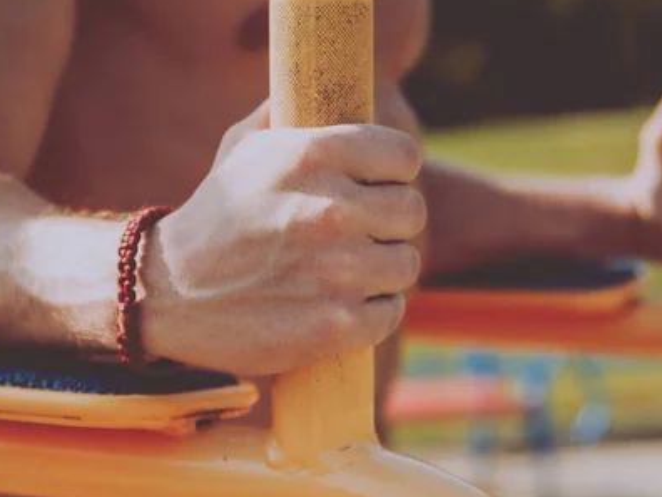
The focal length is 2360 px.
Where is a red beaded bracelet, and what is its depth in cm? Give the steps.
Location: (129, 283)
Opposite edges: (122, 362), (142, 210)
Apparent span = √((142 - 122)² + (362 - 210)²) = 153 px
Physical span ≈ 5.9 cm
Distance from the camera = focal length · physical span / apparent span = 2360 · 5.9 / 153 = 91.0 cm
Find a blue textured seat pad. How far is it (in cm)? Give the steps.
Location: (540, 275)
Opposite edges: (423, 281), (641, 271)
Apparent span = √((641 - 423)² + (281 - 271)²) = 218 px
Physical span ≈ 12.8 cm
Distance from the camera = focal length · physical span / apparent span = 2360 · 12.8 / 218 = 138.6 cm
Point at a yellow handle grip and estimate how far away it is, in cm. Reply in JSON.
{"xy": [321, 101], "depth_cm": 87.2}
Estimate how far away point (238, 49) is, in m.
1.135
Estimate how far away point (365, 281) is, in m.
0.875
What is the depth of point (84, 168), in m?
1.131
